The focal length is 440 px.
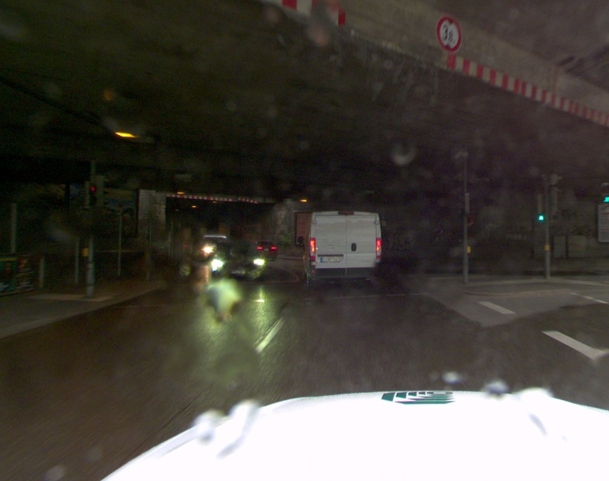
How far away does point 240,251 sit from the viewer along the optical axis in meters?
16.3

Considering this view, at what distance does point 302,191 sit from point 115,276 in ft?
42.7

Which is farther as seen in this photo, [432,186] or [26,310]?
[432,186]

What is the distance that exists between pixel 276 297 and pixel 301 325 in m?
3.83

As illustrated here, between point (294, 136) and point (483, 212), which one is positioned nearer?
point (294, 136)

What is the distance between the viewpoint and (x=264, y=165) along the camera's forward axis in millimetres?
21800

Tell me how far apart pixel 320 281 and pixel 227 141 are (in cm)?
542

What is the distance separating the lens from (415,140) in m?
12.6

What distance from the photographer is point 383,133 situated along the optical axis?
39.4 ft

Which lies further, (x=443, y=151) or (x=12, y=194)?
(x=12, y=194)

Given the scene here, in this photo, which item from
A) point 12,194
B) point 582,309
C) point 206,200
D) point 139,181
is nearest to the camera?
point 582,309

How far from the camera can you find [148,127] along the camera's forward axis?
1338 cm

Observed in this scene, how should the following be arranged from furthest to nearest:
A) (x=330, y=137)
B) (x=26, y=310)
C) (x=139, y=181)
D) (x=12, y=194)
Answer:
1. (x=12, y=194)
2. (x=139, y=181)
3. (x=330, y=137)
4. (x=26, y=310)

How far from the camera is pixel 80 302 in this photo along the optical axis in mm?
11455

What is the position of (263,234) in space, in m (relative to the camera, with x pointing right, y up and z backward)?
(-3.28, 0.60, -41.95)

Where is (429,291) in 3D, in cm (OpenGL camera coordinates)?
(325, -133, -1096)

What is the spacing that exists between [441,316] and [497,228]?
2437 cm

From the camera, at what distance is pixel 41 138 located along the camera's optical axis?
60.0ft

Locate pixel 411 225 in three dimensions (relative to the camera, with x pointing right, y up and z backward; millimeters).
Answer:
(8127, 1121, -32006)

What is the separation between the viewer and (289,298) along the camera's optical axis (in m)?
11.0

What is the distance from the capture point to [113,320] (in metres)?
9.10

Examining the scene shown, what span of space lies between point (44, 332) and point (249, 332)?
338 cm

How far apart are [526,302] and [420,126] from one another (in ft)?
17.0
